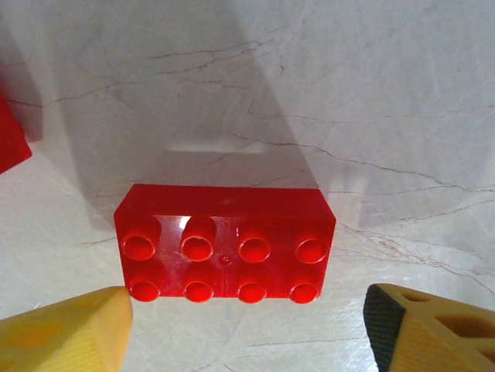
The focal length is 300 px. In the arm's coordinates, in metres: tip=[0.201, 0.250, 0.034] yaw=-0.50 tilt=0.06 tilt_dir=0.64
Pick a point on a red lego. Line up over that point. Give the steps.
Red lego: at (199, 244)
Going straight down, the gripper lands at: (248, 298)
Gap right in the image ~ -0.013 m
Gap up in the image ~ 0.020 m
Image right, in the arm's axes = (cos(yaw), sin(yaw)) = (cos(-0.50), sin(-0.50)) = (0.878, -0.479)
Image up, in the arm's axes = (-sin(yaw), cos(yaw)) = (0.479, 0.878)
Move = gap right * image right + gap up * image up = -0.013 * (0.878, -0.479) + 0.020 * (0.479, 0.878) = (-0.002, 0.024) m
New position = tip + move = (0.201, 0.250) + (-0.002, 0.024) = (0.199, 0.274) m
Distance to move = sqrt((-0.002)**2 + 0.024**2) = 0.024 m
Lined up already (within 0.02 m)? 0.024 >= 0.02, so no
